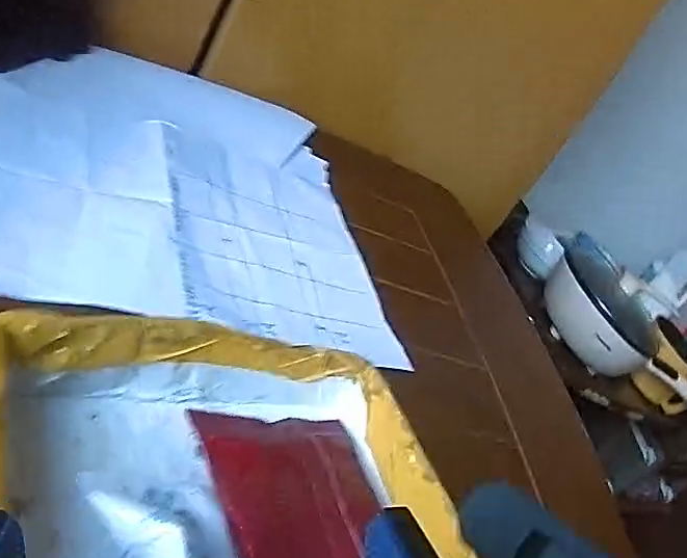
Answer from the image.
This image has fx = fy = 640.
In this photo, of point column 327, row 263 and point column 261, row 148, the one closer to the camera is point column 327, row 263.
Relative to the camera, point column 180, row 423 sits at a depth of 26 cm.
For point column 187, row 336 versus point column 612, row 548, closer to the camera is point column 187, row 336.
